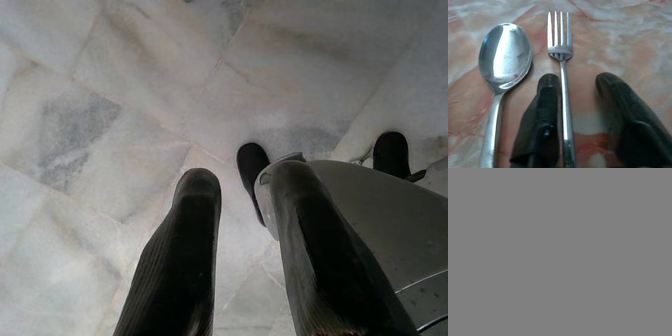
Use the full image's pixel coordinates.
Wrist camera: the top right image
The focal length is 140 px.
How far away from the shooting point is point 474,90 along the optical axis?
0.107 meters

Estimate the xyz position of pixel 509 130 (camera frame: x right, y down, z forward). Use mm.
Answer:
(-33, 30, 90)

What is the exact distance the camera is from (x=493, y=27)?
152 mm

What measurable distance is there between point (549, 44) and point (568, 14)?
0.203 ft

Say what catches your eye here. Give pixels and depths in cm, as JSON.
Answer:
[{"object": "fork", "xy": [560, 52], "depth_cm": 12.9}]

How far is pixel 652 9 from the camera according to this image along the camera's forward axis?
0.616 ft

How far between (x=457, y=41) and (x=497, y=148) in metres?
0.113

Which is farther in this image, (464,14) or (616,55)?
(464,14)

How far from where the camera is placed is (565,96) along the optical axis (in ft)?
0.336

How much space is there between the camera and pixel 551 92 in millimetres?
87

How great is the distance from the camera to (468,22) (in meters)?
0.157

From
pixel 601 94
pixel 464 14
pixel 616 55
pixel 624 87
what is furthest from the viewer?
pixel 464 14

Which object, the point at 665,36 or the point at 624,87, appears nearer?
the point at 624,87

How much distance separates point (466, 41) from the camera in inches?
5.40

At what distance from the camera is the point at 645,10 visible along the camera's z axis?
7.29 inches

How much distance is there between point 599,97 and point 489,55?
92 millimetres

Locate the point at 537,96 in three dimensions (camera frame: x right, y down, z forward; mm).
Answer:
(-14, 8, 84)

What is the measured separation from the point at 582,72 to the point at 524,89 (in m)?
0.049
